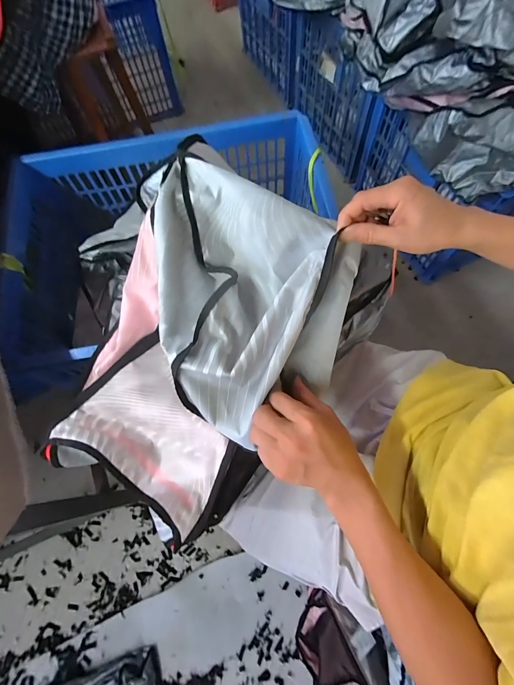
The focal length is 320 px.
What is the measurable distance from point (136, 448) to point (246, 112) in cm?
209.0

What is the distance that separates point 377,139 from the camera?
3.958 feet

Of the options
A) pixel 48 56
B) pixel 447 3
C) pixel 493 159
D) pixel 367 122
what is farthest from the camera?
pixel 367 122

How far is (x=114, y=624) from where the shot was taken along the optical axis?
94.2cm

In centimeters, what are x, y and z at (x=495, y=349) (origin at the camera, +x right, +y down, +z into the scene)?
(91.4, 2.7, 121.1)

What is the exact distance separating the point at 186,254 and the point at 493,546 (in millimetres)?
456

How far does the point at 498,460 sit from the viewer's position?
1.014ft

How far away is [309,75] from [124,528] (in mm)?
1942

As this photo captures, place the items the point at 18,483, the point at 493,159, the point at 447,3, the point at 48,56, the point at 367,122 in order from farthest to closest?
the point at 367,122 → the point at 48,56 → the point at 493,159 → the point at 447,3 → the point at 18,483

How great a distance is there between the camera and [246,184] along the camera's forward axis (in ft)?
1.375

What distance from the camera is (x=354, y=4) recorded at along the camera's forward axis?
1004 mm

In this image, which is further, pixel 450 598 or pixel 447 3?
pixel 447 3

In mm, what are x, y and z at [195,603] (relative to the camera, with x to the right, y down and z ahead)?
(-184, 783, 949)

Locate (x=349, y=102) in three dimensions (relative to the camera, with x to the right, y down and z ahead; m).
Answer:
(0.366, -0.950, 1.251)

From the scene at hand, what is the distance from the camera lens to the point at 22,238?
1.061 meters

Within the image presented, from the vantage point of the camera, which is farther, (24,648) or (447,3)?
(24,648)

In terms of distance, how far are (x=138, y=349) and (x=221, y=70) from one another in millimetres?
2000

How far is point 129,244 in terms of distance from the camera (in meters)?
0.864

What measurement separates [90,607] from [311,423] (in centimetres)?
110.8

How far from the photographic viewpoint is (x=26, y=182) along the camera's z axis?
1.087 metres

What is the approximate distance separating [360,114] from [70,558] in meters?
1.879

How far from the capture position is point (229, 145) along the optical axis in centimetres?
89.7

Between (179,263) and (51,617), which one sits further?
(51,617)
